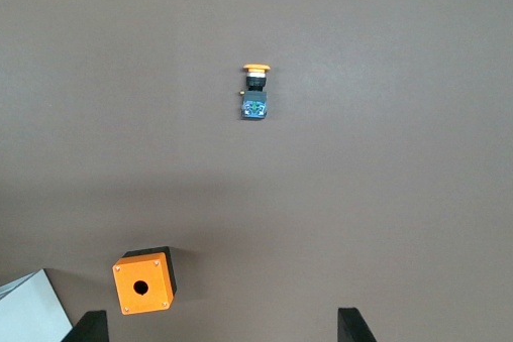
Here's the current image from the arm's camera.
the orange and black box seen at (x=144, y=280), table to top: 0.06 m
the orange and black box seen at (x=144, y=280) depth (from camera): 0.57 m
